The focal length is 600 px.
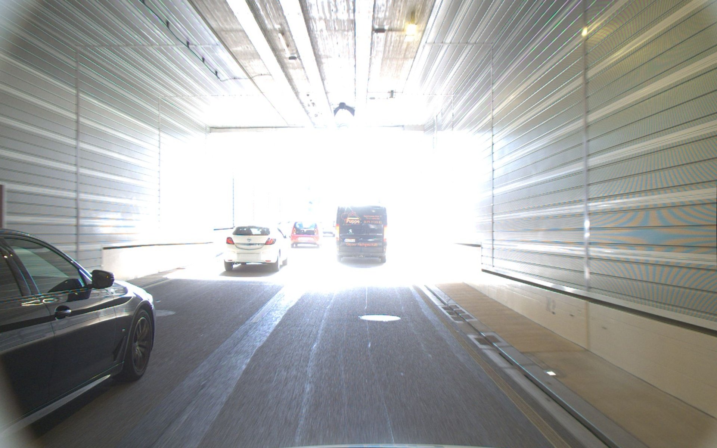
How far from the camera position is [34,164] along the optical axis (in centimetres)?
1064

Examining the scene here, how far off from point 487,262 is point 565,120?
5.27 m

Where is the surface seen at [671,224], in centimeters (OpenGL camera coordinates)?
(280, -3, -549)

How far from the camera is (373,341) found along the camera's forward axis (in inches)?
315

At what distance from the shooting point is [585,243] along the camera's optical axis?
7485mm

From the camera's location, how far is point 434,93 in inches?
667

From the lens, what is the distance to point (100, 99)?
13.4m

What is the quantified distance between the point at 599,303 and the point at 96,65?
11.3 metres

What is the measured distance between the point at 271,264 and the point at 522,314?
9605 mm

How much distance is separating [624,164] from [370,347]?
3618mm

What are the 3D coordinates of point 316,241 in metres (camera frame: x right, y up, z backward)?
(-2.54, -1.04, -31.64)

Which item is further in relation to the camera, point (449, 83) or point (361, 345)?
point (449, 83)

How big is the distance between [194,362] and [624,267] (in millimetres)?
4730

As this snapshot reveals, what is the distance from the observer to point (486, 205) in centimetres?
1307

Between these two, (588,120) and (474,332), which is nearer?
(588,120)

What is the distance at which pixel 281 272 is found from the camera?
717 inches

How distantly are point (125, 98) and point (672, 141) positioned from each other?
12.8m

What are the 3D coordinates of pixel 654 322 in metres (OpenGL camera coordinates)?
(2.78, -0.93, -5.78)

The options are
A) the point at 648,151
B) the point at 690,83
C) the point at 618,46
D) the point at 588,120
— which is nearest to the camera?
the point at 690,83

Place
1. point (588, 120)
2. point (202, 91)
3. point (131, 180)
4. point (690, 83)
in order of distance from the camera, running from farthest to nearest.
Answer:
point (202, 91) → point (131, 180) → point (588, 120) → point (690, 83)

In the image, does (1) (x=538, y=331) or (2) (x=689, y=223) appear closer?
(2) (x=689, y=223)

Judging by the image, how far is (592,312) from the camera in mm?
7269

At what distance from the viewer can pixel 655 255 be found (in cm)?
573
